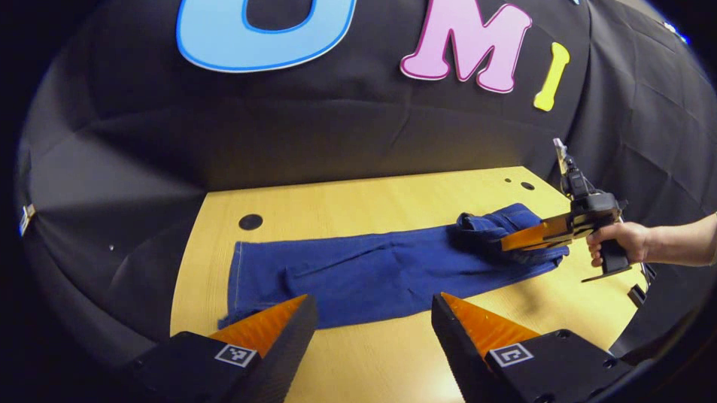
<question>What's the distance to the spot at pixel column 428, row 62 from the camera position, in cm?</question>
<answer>38.7 centimeters</answer>
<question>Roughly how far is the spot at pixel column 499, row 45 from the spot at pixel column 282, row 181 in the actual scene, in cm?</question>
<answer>65.0 centimeters</answer>
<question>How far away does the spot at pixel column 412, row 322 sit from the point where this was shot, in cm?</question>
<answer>31.6 centimeters</answer>
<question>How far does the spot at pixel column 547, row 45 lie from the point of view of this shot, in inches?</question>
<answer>14.5 inches</answer>
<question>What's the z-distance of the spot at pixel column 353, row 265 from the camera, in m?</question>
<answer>0.410 meters</answer>
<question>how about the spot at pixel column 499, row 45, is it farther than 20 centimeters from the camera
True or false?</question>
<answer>True</answer>
